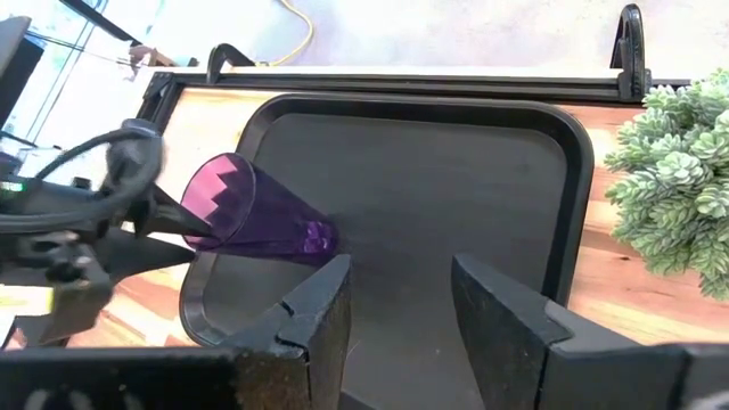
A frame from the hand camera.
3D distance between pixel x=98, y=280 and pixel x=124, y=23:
3.36 m
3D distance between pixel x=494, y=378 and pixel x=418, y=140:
0.38 m
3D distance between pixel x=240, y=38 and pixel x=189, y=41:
0.51 m
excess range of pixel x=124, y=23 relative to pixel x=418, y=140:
2.31 m
